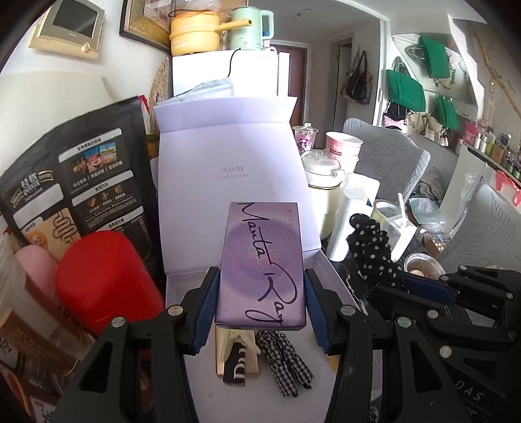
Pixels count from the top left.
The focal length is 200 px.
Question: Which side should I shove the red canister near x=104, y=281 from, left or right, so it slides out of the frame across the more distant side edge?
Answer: left

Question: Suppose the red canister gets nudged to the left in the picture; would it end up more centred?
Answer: no

